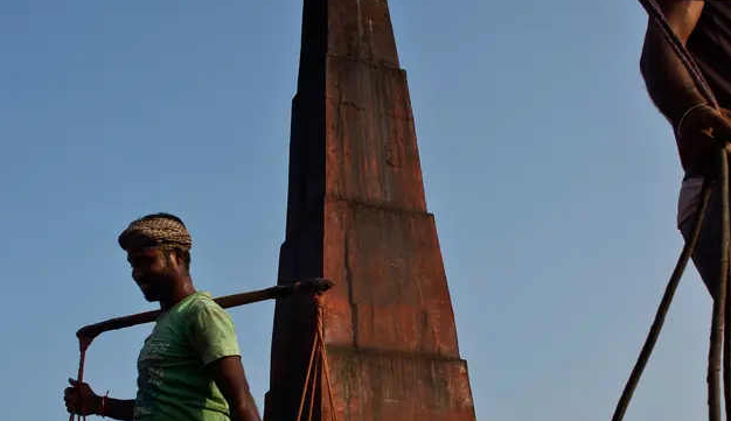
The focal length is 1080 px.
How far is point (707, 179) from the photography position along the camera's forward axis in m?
2.20

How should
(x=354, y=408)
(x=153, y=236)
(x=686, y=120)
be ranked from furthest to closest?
(x=354, y=408)
(x=153, y=236)
(x=686, y=120)

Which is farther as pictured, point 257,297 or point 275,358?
point 275,358

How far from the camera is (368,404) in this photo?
27.6ft

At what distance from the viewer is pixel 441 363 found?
29.5 feet

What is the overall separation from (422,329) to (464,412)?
0.76 meters

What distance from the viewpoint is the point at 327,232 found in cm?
888

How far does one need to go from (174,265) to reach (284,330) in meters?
5.60

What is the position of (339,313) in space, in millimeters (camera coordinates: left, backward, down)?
(214, -8633, 829)

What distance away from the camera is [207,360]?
127 inches

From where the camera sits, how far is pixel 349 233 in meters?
9.01

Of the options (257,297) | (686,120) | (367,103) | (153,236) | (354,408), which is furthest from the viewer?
(367,103)

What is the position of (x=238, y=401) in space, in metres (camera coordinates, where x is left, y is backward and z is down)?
(0.37, -3.15, 0.57)

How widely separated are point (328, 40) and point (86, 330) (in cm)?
544

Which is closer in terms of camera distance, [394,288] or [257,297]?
[257,297]

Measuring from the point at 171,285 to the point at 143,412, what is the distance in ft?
1.52

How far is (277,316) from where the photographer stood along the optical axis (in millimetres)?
9311

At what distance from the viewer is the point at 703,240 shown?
2.54 m

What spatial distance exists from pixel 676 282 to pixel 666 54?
60 centimetres

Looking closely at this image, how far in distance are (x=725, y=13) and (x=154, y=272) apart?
1.92 metres

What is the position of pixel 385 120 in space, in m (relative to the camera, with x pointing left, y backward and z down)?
(-0.18, -9.87, -0.82)

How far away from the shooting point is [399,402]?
28.2ft

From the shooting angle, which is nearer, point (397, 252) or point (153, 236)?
point (153, 236)
